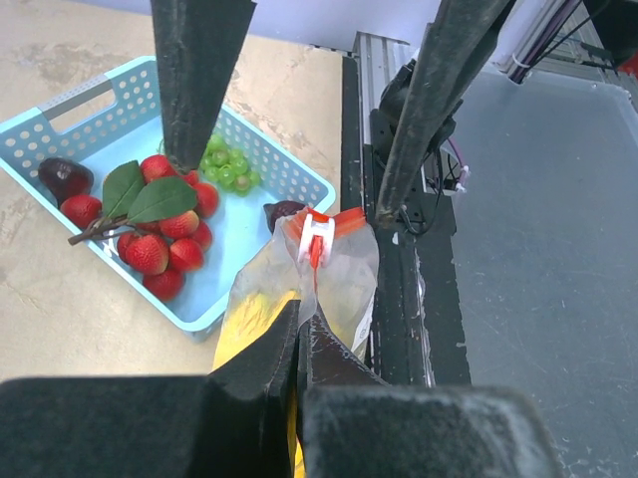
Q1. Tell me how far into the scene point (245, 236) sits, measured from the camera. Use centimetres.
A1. Maybe 45.6cm.

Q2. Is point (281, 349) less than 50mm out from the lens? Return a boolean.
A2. False

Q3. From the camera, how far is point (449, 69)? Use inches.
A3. 3.4in from the camera.

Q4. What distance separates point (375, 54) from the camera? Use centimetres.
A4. 68.3cm or so.

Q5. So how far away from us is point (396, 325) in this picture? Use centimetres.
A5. Looks like 44.0cm.

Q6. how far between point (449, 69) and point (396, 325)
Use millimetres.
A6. That's roughly 381mm.

